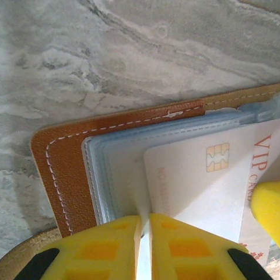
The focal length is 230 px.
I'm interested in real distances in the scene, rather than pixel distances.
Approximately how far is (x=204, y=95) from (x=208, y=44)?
1.8 cm

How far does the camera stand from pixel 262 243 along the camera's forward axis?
11.9cm

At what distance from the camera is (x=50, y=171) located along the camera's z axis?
7.2cm

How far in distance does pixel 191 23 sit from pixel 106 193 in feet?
0.202

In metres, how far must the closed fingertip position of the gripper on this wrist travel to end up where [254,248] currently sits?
0.069

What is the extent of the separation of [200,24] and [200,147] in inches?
1.57

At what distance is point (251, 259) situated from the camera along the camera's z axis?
5.8 centimetres

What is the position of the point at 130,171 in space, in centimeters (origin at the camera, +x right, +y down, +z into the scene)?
(-0.3, 1.1, 7.8)

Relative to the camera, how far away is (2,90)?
61mm

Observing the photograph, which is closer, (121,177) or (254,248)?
(121,177)

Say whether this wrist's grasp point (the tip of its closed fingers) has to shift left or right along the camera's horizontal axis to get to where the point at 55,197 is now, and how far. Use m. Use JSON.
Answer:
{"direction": "left", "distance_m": 0.029}

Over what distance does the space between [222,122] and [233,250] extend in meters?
0.040

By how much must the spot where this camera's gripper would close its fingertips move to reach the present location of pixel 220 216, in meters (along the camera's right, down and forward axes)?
(0.034, -0.002, 0.006)

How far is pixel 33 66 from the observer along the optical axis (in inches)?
2.39

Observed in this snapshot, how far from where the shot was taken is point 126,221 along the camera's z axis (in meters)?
0.080

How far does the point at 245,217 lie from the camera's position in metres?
0.104

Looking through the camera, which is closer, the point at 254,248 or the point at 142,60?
the point at 142,60

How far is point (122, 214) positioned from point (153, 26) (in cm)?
6.5

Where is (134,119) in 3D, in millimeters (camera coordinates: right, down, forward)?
(-2, -7, 74)

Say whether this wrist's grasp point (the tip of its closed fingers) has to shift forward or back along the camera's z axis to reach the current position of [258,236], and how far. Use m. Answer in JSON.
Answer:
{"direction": "forward", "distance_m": 0.022}

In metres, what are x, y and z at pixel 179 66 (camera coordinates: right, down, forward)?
(0.013, -0.024, 0.075)

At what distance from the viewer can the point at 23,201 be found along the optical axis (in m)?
0.078

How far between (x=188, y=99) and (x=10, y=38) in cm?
5.6

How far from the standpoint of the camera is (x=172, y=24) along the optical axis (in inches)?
2.67

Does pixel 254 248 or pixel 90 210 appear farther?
pixel 254 248
